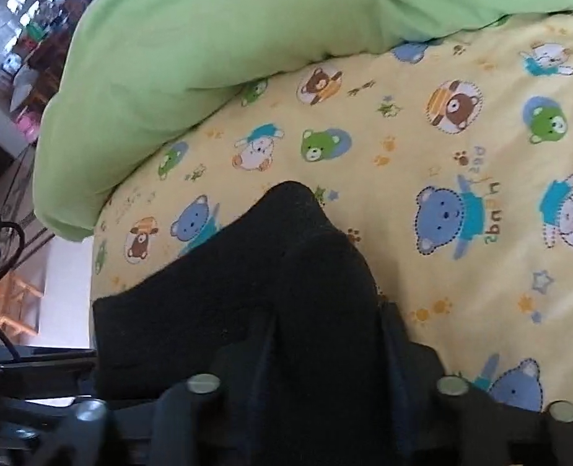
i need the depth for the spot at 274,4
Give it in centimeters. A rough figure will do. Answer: Roughly 22 centimeters.
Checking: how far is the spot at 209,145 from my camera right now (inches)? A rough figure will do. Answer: The spot at 209,145 sits about 9 inches away.
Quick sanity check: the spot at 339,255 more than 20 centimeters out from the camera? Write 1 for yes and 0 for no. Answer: 0
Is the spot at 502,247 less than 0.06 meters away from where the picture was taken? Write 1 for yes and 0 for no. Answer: 0
